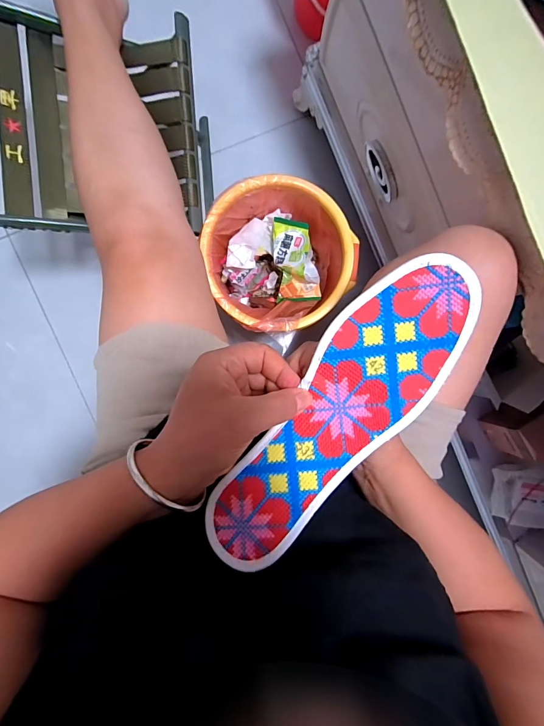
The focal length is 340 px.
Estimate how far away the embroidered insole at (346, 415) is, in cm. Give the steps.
Endpoints: (473, 270), (208, 539)
Actual size ≈ 26.1 cm
Size in pixels = √((473 - 208)² + (539 - 270)²) = 378 px
Distance from the camera = focal length × actual size / size in pixels = 340 × 26.1 / 378 = 23.5 cm
